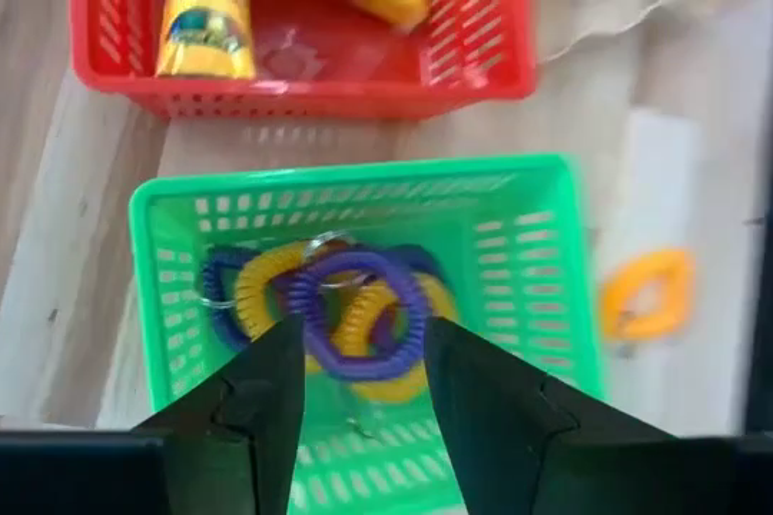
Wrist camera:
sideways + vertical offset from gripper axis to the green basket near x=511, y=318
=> 7.1 centimeters to the right and 3.4 centimeters down
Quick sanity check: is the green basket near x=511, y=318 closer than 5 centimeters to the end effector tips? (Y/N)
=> N
